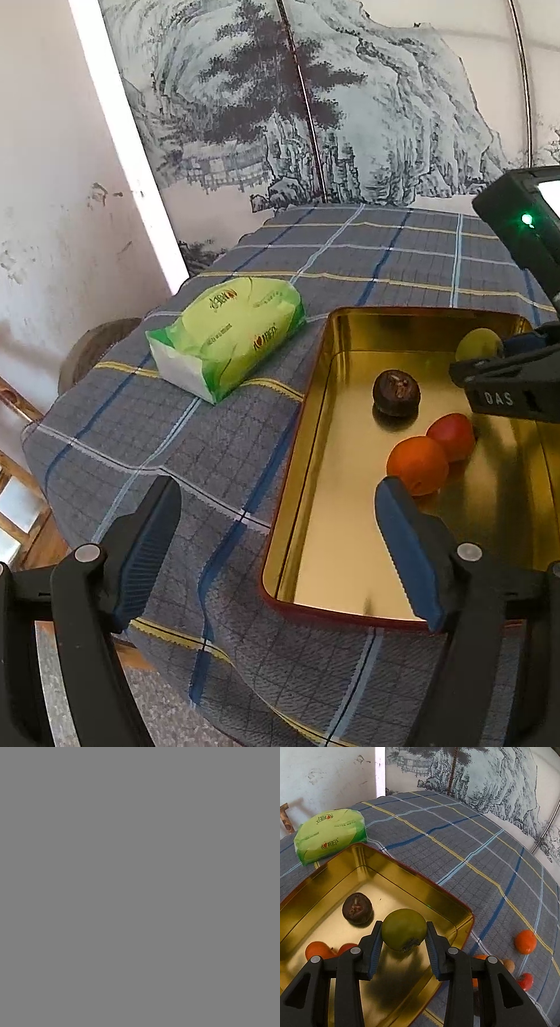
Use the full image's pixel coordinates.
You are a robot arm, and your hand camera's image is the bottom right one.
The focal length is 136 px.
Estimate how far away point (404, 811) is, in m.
0.339
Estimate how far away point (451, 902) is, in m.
0.136
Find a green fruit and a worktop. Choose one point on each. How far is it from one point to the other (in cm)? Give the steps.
Green fruit: pixel (404, 928), depth ≈ 9.9 cm
Worktop: pixel (469, 846), depth ≈ 26.7 cm
Difference in the image plane ≈ 19.4 cm
Depth difference = 26.7 - 9.9 = 16.8 cm
Distance = sqrt(difference in the image plane^2 + depth difference^2) = sqrt(19.4^2 + 16.8^2) = 25.7 cm
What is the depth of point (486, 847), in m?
0.276
